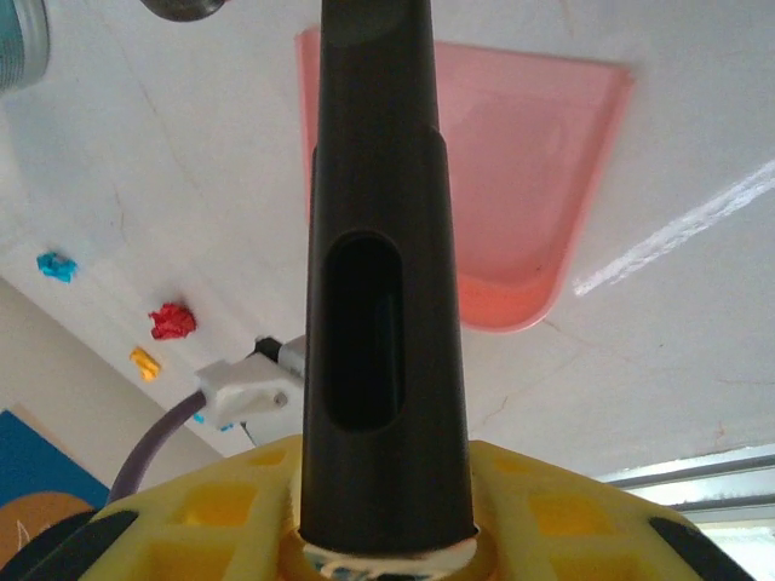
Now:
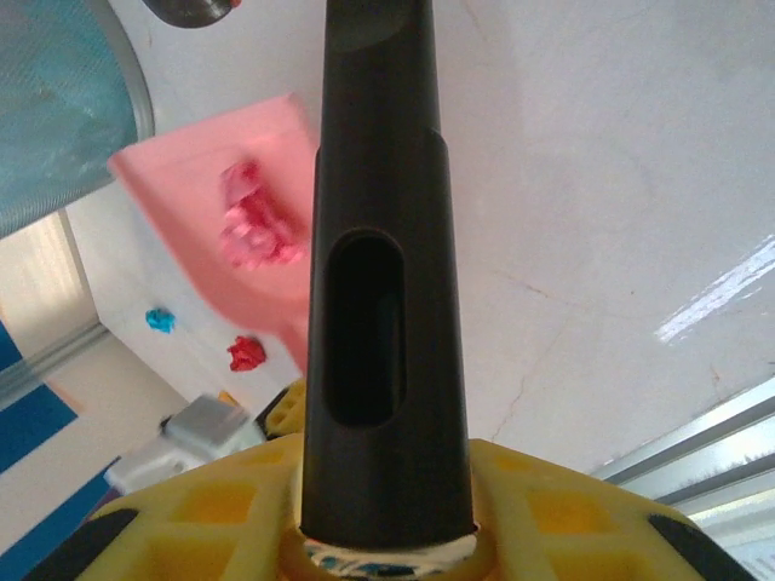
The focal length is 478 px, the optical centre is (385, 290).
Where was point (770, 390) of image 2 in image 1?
[769, 451]
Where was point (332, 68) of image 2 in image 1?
on the gripper
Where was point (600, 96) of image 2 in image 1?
[697, 136]
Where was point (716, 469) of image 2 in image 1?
[685, 499]
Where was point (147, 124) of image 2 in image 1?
[35, 32]
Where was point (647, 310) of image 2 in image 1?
[667, 362]
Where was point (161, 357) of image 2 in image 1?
[58, 303]
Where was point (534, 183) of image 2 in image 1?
[578, 215]
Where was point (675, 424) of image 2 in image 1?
[658, 460]
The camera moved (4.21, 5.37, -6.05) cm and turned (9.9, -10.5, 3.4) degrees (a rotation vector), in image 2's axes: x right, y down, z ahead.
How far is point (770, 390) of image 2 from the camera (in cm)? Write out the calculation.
Match in image 1: (769, 451)
Lens distortion: small
With the camera's turn undone = (769, 451) rotated by (-9.9, 10.5, -3.4) degrees = (1001, 562)
Parallax in x = 1001 - 770 = 231 px
Pixels from centre = 1001 - 385 = 616 px
Depth = (focal length × move right - pixels from centre × move ahead) / parallax = (478 × 4.21 - 616 × (-6.05)) / 231 = (2012.38 - (-3726.8)) / 231 = 5739.18 / 231 = 24.8 cm
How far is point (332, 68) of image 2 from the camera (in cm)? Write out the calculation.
Match in image 1: it moves with the camera, so can't triangulate
Depth ≈ 8.2 cm
